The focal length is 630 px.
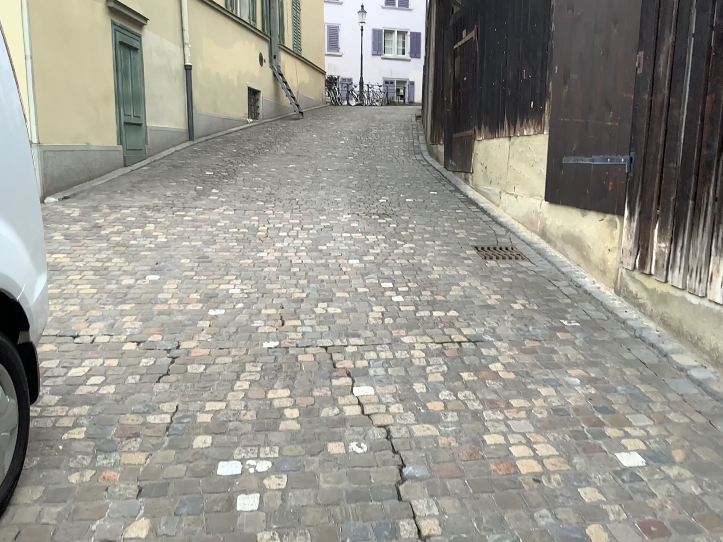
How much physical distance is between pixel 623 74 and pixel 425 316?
2096 millimetres

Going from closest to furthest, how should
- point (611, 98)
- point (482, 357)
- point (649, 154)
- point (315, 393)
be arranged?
point (315, 393) → point (482, 357) → point (649, 154) → point (611, 98)

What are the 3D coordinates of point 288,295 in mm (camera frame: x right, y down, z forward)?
(-501, 166, 4363)

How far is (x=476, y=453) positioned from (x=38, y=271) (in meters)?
1.87

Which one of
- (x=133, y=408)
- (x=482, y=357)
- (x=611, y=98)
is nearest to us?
(x=133, y=408)

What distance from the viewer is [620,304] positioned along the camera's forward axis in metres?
4.27

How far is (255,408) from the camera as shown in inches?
112

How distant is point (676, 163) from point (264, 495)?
2.89 m

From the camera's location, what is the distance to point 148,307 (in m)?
4.06

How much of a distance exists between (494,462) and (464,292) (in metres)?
2.13

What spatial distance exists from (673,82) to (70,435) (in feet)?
11.8

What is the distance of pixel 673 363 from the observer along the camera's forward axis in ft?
11.2

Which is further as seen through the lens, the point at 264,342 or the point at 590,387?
the point at 264,342

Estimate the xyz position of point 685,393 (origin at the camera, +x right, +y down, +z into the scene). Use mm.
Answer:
(1564, 592, 3052)

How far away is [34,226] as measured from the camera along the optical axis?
2487 mm

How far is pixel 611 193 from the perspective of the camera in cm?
440

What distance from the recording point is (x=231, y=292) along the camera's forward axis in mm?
4388

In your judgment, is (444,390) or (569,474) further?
(444,390)

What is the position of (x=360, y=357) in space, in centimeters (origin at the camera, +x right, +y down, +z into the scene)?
(-1, 47, 341)

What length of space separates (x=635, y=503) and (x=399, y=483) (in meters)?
0.84

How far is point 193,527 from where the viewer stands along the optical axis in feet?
6.78

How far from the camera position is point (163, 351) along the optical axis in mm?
3385

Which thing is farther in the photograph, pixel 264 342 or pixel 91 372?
pixel 264 342
